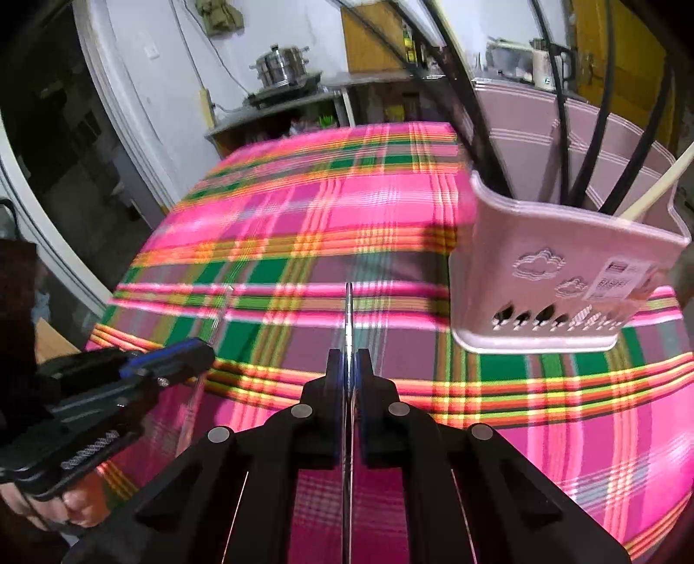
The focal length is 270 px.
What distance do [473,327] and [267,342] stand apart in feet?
0.490

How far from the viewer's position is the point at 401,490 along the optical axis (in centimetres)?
11.7

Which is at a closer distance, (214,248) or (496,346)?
(496,346)

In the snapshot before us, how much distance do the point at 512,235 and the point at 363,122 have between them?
1414mm

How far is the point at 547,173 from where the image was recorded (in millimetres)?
99

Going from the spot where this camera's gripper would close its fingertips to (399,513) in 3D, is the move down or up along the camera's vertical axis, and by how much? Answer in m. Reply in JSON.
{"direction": "down", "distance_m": 0.087}

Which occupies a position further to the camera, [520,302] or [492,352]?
[492,352]

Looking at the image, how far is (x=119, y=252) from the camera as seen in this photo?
205.7cm

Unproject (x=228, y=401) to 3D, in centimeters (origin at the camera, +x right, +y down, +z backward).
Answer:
(-8.8, 8.3, -17.5)

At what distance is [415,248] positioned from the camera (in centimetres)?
22.4

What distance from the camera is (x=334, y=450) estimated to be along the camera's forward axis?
66mm

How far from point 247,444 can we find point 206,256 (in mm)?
279

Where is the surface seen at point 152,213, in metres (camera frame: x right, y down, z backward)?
(-1.457, -0.595, -1.568)

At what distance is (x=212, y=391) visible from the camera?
18.3cm

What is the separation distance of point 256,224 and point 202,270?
86mm

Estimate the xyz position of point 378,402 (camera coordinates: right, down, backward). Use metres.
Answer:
(0.011, 0.037, -0.084)

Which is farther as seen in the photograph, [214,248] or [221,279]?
[214,248]

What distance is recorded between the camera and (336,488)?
12.6 cm

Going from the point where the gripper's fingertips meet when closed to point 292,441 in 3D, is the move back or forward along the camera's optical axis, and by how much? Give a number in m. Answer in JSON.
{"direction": "back", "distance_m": 0.063}

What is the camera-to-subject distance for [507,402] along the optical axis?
0.132 meters

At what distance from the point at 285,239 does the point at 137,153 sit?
124.0 cm

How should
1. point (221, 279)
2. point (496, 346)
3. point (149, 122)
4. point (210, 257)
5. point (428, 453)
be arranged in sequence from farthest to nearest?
1. point (149, 122)
2. point (210, 257)
3. point (221, 279)
4. point (496, 346)
5. point (428, 453)

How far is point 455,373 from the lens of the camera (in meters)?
0.153

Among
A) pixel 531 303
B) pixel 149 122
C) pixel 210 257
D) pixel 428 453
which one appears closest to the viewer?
pixel 428 453

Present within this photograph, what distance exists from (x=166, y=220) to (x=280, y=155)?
25.0 centimetres

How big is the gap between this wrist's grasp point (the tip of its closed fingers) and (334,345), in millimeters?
58

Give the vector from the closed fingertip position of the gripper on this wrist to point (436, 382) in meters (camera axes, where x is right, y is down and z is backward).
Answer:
(0.055, 0.019, -0.024)
